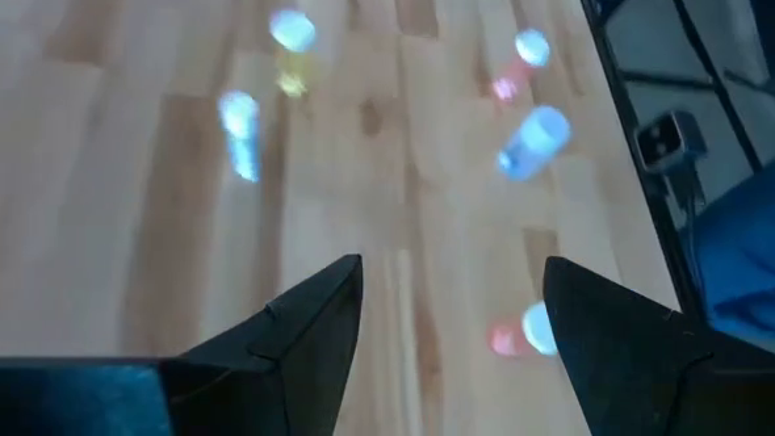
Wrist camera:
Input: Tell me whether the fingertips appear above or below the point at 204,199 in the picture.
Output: below
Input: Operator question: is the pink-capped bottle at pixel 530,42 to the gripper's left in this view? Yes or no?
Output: no
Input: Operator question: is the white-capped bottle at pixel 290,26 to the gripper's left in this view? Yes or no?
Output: yes
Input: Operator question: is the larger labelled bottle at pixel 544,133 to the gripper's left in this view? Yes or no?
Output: no
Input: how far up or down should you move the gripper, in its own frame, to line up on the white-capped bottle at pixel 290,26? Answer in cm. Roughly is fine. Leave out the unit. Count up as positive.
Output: 7
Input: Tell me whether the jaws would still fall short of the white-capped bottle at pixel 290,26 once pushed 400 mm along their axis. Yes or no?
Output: no
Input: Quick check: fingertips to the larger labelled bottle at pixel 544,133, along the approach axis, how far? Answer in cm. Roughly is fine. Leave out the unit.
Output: 21
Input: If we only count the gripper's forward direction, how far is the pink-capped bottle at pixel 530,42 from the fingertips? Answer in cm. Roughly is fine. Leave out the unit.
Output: 27
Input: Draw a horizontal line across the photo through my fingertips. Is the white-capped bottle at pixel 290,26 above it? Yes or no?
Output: yes
